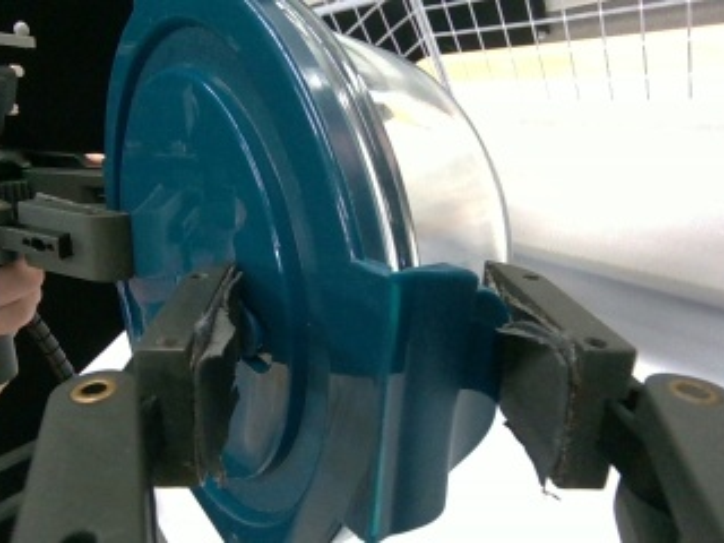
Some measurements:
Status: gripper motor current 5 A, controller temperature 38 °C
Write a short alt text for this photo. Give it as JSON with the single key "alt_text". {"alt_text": "Dark gripper jaws on either side of the edge of a clear round container with a teal lid, with a white wire grid behind."}
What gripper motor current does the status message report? The status message reports a gripper motor current of 5 A.
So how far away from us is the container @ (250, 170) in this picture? 3.5 in
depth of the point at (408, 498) 3.0 in
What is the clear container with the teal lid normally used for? Storing food
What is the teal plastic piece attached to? The clear round container
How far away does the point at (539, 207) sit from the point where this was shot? 14.0 in
